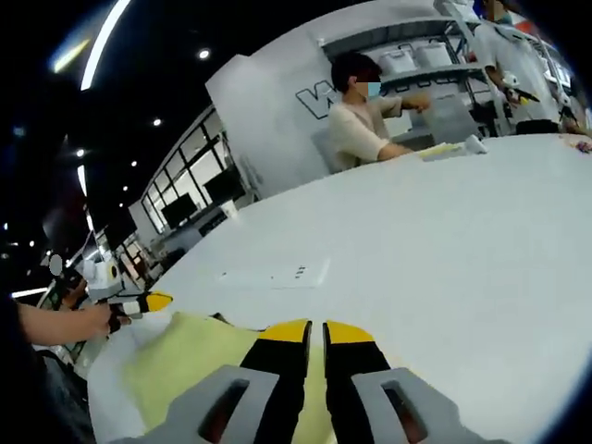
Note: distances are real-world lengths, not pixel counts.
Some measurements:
A straight line from the spot at pixel (198, 121) to the spot at pixel (318, 97) would be 269.3 cm long.
The spot at pixel (400, 290) appears at a camera distance of 18.4 cm.
Seen from the camera, the spot at pixel (339, 269) lies at a depth of 26.2 cm.
Along the camera's viewing axis, the spot at pixel (351, 213) is 40.0 cm out.
Of the spot at pixel (270, 309) and the spot at pixel (318, 97), the one in front from the camera's view is the spot at pixel (270, 309).
The vector from the spot at pixel (348, 143) to the spot at pixel (400, 290) has a length of 77.4 cm.
